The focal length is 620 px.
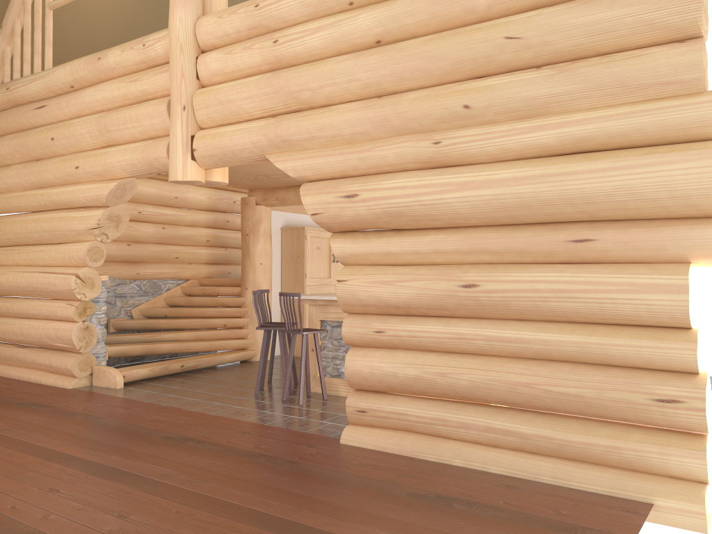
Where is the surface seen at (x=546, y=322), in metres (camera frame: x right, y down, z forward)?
(1.48, 0.43, 4.77)

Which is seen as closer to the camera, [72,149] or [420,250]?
[420,250]

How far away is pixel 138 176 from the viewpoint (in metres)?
7.72

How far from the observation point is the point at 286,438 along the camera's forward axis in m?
5.79

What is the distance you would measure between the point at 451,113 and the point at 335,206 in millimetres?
1353

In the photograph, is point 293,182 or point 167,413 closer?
point 167,413

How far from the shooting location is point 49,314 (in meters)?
8.58

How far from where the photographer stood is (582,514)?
13.0ft

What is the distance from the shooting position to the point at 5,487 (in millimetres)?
4438

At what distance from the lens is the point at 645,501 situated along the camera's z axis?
13.7ft

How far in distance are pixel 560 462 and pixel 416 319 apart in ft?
5.27

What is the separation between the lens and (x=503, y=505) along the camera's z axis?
163 inches

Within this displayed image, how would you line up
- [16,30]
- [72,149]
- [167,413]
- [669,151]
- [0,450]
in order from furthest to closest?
[16,30] → [72,149] → [167,413] → [0,450] → [669,151]

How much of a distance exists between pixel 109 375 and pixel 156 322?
2070 millimetres

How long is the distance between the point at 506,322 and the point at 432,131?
5.76 ft

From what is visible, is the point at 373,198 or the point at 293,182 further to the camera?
the point at 293,182

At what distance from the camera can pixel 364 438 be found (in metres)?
5.52

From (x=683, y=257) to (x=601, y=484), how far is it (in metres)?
1.70

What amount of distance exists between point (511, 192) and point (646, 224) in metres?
0.99

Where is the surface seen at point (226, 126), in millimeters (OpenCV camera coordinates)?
(-1422, -1544, 6760)

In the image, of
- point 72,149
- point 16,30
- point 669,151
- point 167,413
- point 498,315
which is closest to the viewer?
point 669,151

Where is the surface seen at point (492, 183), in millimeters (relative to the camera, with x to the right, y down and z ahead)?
(1079, -656, 4870)

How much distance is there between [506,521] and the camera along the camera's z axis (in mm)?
3856
